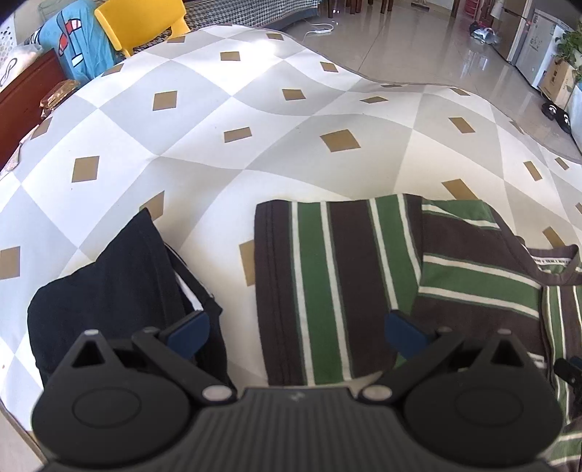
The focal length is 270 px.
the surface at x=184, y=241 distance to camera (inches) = 10.2
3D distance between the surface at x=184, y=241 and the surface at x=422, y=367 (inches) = 9.7
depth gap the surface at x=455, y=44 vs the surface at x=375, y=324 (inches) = 53.7
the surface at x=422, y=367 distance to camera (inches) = 2.7
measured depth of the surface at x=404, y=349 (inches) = 4.5
